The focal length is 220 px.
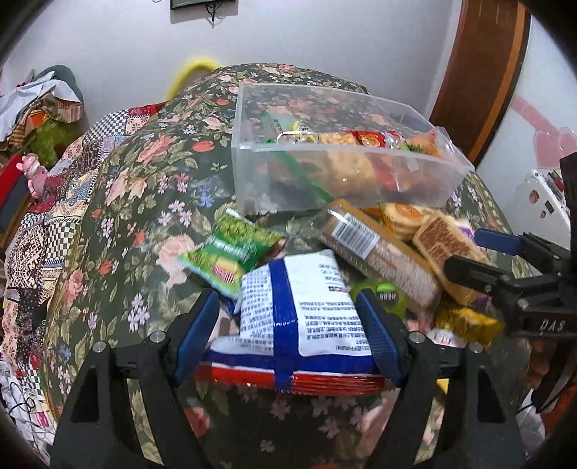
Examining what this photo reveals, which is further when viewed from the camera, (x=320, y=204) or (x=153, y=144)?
(x=153, y=144)

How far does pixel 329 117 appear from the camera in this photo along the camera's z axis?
0.270 meters

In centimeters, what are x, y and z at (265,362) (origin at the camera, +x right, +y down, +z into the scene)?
(-1.0, 5.4, 8.4)

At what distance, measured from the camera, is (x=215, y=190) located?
0.702 feet

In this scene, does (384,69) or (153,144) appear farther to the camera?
(384,69)

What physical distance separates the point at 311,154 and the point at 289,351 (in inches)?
4.87

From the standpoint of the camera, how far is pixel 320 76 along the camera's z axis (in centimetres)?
58.9

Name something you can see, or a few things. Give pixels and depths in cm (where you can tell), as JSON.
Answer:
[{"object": "clear plastic bin", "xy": [346, 180]}, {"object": "green packet", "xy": [230, 253], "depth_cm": 15.1}, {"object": "long biscuit pack", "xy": [364, 246], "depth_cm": 15.4}]

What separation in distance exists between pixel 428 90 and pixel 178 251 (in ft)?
8.156

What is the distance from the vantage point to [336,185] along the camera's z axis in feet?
0.597

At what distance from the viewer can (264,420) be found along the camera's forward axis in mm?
97

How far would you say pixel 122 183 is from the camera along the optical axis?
0.222 m

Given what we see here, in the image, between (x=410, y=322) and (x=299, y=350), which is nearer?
(x=299, y=350)

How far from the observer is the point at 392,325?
77 mm

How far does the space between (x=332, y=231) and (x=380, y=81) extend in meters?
1.955

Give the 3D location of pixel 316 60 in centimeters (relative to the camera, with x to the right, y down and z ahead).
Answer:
(19.5, -122.5, 121.0)

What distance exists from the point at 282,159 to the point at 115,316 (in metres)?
0.178

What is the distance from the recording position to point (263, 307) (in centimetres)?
10.4
